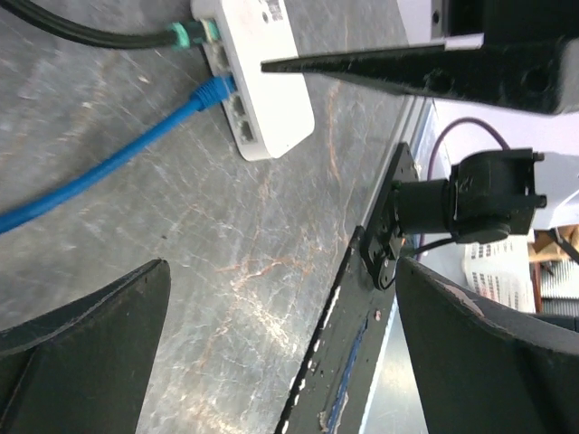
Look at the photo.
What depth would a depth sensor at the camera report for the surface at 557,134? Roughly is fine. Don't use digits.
twenty-five inches

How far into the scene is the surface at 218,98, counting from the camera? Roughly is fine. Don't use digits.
eight inches

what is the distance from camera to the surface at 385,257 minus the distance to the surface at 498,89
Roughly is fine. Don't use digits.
twelve inches

